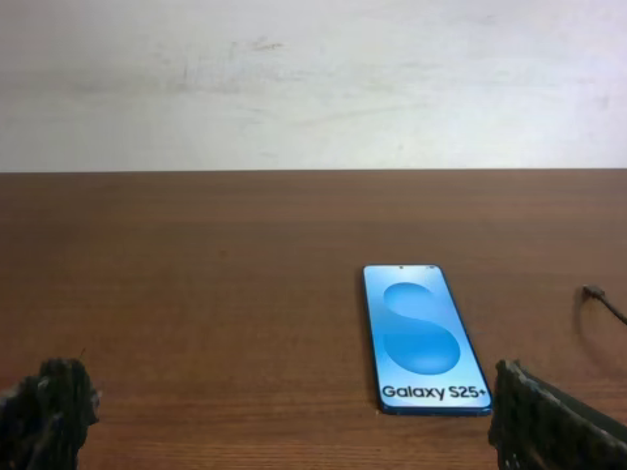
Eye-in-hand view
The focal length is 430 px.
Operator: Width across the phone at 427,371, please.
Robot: 7.4 centimetres
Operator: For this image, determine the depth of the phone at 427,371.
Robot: 30.0 centimetres
